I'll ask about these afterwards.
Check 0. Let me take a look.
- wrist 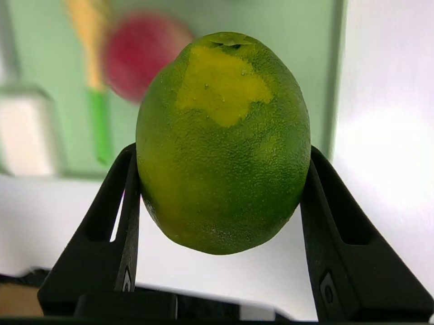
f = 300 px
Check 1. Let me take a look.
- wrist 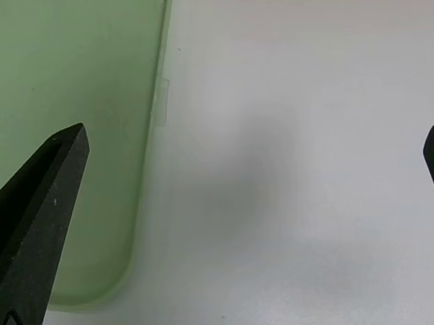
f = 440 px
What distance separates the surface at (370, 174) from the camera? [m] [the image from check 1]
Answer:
0.266m
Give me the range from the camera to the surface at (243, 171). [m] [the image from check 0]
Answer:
0.094m
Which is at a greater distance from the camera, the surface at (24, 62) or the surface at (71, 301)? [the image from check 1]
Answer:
the surface at (24, 62)
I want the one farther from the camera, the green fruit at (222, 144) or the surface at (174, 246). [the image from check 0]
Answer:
the surface at (174, 246)
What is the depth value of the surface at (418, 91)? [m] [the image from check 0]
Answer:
0.236m
